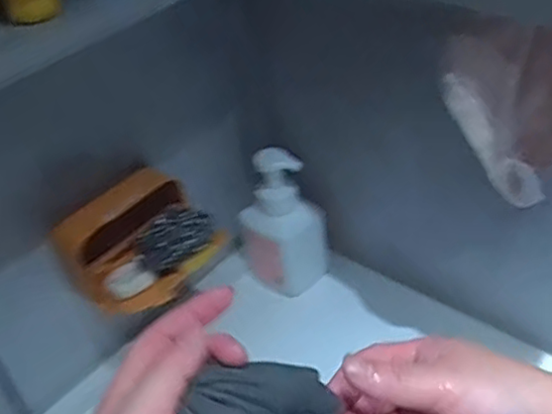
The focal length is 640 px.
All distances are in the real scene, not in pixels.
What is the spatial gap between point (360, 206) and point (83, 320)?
0.322 metres

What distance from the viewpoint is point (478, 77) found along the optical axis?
459 mm

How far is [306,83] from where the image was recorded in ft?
2.201

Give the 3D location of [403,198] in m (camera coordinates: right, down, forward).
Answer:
(0.135, -0.009, 0.676)

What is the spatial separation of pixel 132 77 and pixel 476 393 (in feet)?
1.514

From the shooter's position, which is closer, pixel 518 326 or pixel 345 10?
pixel 345 10

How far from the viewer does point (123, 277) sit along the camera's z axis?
0.591m

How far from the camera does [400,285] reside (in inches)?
29.28

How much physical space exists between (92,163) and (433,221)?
35.5 cm

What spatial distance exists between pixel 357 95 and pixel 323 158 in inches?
3.89

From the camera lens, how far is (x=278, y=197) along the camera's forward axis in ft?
2.340

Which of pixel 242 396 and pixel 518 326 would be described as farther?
pixel 518 326

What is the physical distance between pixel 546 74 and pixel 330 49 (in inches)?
8.68

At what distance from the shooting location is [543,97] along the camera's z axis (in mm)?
480

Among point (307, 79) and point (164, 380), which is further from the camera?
point (307, 79)

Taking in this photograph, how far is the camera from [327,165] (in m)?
0.717

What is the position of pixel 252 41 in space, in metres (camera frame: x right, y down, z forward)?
(-0.025, -0.175, 0.681)

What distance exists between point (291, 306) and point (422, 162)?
0.796 ft

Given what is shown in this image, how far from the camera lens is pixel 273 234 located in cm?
72.8

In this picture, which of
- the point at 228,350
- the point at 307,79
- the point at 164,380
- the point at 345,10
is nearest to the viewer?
the point at 164,380

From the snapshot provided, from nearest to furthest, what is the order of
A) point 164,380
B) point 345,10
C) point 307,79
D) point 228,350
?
point 164,380 → point 228,350 → point 345,10 → point 307,79

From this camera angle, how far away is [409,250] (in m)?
0.710

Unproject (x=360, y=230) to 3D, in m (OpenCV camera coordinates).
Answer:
(0.096, 0.027, 0.735)
